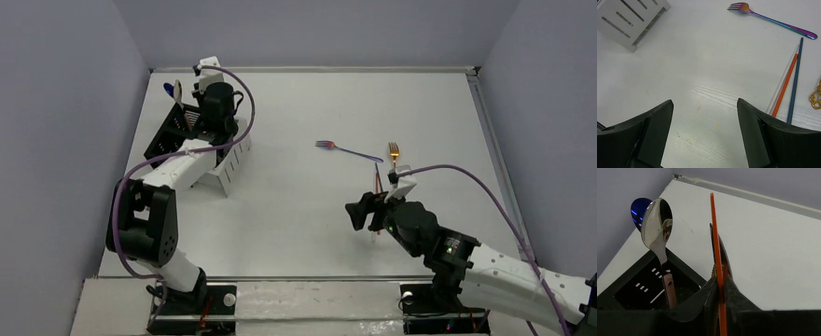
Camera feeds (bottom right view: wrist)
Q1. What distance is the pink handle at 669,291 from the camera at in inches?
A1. 9.6

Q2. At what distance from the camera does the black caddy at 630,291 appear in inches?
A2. 9.2

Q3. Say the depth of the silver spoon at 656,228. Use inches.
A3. 8.0

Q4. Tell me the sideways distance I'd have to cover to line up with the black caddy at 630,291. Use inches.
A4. left by 4.8

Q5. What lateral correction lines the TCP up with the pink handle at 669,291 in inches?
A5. left by 2.9

